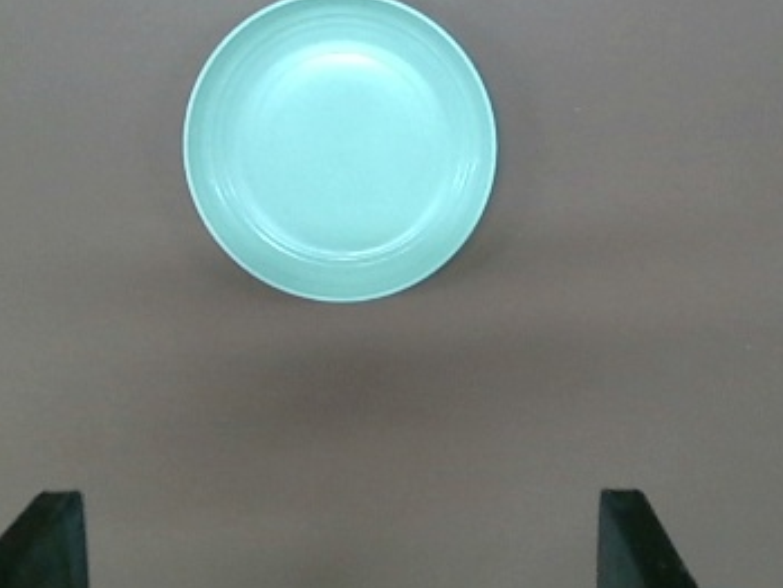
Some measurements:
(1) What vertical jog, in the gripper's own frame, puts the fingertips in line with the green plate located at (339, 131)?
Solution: Up by 6cm
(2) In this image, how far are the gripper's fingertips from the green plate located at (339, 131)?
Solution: About 41cm
